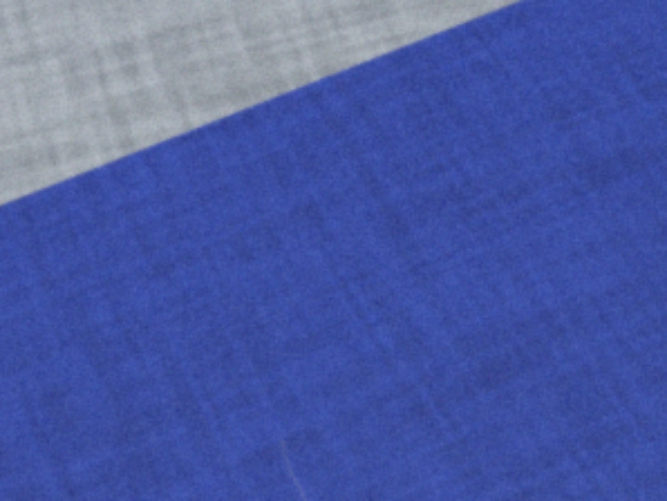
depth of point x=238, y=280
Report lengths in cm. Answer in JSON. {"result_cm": 31.1}
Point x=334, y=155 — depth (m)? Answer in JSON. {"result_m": 0.330}
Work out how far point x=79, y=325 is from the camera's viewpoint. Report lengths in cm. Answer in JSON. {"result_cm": 30.5}
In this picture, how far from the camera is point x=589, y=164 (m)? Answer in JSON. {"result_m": 0.328}
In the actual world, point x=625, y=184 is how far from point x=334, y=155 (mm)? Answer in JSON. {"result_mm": 68}
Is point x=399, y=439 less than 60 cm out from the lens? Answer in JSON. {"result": true}
